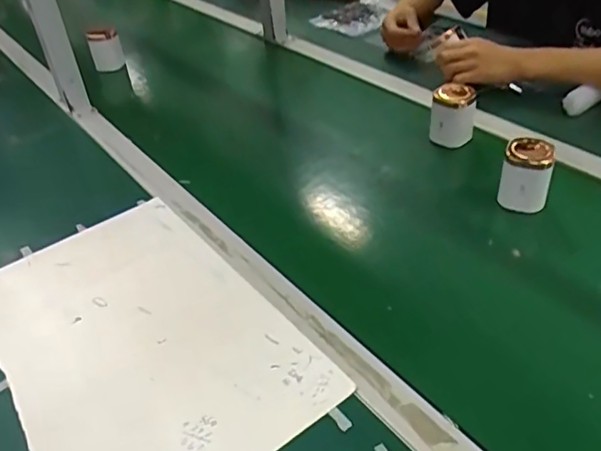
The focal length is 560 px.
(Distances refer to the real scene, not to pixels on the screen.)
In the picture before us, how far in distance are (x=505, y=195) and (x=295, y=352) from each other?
0.328 metres

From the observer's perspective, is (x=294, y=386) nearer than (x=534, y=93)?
Yes

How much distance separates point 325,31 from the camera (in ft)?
3.929

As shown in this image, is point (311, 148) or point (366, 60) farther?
point (311, 148)

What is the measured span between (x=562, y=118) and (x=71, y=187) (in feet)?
2.859

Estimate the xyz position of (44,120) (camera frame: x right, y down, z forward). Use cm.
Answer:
(-45.4, -18.6, 99.6)

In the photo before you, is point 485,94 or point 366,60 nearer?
point 485,94

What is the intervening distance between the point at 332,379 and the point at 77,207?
2.536ft

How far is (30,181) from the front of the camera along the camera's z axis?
1.075 m

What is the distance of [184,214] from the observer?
0.750 m

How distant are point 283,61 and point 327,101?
15.1 centimetres

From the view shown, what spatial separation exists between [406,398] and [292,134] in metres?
1.118

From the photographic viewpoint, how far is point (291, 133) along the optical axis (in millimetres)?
1530

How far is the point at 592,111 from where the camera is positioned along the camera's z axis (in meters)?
0.860

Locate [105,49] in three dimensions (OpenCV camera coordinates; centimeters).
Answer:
(-41.6, -37.5, 119.7)

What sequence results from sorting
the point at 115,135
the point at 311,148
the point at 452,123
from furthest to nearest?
the point at 311,148 > the point at 115,135 > the point at 452,123

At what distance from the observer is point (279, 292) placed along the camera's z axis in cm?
62.9

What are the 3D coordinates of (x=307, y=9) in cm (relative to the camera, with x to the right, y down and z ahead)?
(1.6, -50.1, 130.4)

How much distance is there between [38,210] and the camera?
1108 mm

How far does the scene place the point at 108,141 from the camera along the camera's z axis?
996 millimetres

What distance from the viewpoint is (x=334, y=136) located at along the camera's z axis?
4.114ft

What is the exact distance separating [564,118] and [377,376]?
0.579 meters

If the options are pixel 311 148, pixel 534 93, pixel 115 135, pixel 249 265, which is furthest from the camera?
pixel 311 148
